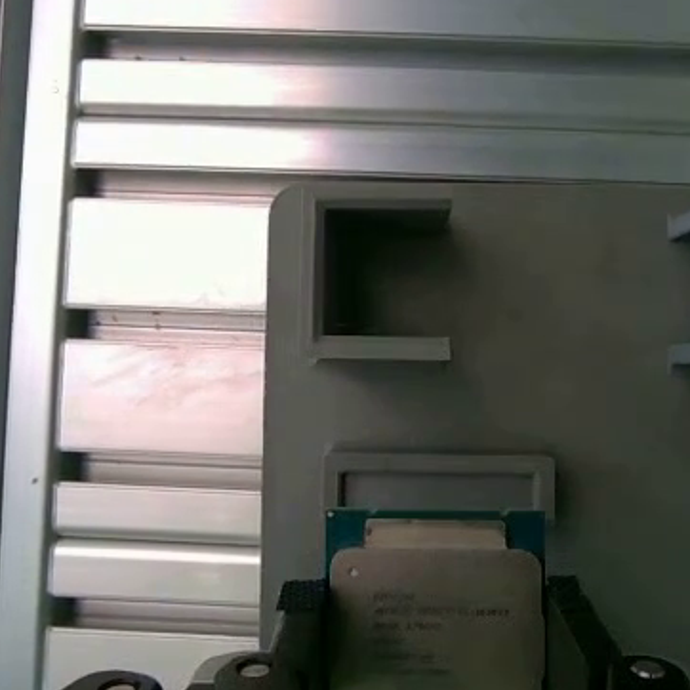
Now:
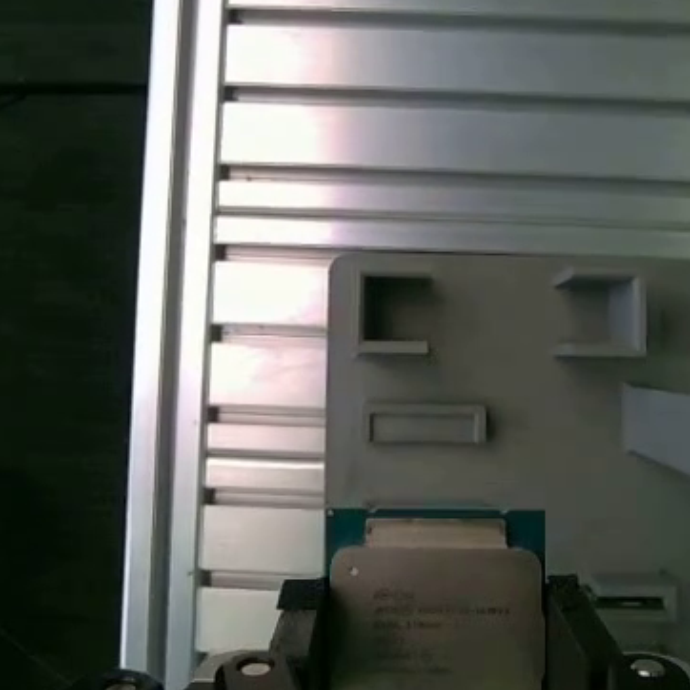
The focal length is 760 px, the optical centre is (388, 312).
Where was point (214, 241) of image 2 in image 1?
[73, 162]
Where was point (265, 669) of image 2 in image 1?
on the gripper
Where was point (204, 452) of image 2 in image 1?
[51, 533]
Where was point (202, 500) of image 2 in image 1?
[47, 618]
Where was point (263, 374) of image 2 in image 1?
[155, 396]
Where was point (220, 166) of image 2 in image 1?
[84, 34]
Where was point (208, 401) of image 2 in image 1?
[59, 441]
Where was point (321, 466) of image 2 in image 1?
[251, 557]
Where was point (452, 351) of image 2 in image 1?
[489, 356]
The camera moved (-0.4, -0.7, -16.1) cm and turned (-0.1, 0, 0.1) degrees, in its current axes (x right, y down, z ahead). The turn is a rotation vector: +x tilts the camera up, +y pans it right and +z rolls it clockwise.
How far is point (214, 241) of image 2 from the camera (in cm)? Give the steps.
Same point in image 1: (73, 162)
Lens distortion: small
Without the rotation = (73, 162) rotated by (0.1, 0, -0.1) degrees = (73, 161)
Parallax in x = 73 - 214 = -141 px
Pixels from centre = 73 - 388 = -315 px
Depth = (focal length × move right - pixels from centre × move ahead) / parallax = (760 × (-0.4) - (-315) × (-16.1)) / (-141) = (-304 - 5071.5) / (-141) = -5375.5 / (-141) = 38.1 cm
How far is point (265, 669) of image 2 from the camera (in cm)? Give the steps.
Same point in image 1: it moves with the camera, so can't triangulate
Depth by eye ≈ 11.0 cm
